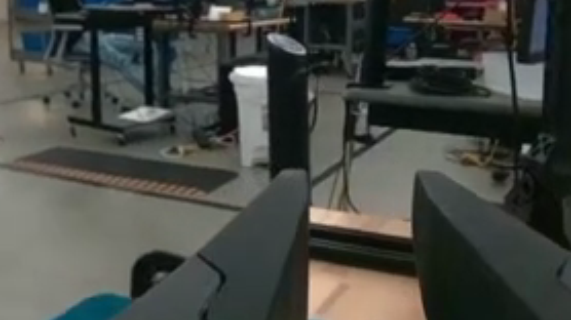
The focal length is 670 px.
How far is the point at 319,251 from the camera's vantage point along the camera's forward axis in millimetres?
857

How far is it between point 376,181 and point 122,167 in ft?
5.07

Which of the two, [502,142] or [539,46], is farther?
[502,142]

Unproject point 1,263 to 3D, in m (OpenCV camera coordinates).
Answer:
(-1.174, 0.421, 2.835)

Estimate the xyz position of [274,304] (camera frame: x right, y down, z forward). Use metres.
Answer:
(-0.001, 0.014, 0.066)

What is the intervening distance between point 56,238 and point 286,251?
3.17 metres

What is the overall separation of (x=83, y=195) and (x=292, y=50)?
1949 millimetres

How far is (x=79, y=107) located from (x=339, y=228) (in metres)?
4.64

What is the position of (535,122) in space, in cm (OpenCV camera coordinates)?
(39.3, -6.0, 103.7)

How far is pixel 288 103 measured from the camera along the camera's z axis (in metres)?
2.12

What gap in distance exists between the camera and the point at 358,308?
73.0 centimetres

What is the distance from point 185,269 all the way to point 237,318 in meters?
0.01

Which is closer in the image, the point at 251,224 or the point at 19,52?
the point at 251,224

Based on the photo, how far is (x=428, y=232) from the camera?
9.5 centimetres

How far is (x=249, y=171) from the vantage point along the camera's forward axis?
3.98 metres

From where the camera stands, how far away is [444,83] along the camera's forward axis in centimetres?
121.0

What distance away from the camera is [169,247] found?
9.753ft

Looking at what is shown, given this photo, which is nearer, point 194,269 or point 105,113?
point 194,269

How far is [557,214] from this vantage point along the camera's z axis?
0.71 m

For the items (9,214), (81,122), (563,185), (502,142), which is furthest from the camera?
(81,122)

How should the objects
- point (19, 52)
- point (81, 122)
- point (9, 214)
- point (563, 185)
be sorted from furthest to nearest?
1. point (19, 52)
2. point (81, 122)
3. point (9, 214)
4. point (563, 185)

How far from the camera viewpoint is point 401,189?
3490 millimetres

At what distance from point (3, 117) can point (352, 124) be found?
14.944 feet
